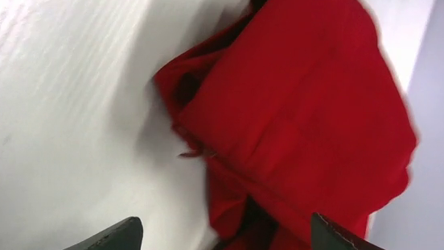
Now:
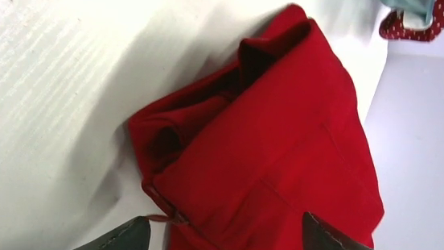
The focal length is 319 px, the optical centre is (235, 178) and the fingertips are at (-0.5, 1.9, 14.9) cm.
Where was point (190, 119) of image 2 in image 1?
[207, 64]
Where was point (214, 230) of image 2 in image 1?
[239, 159]
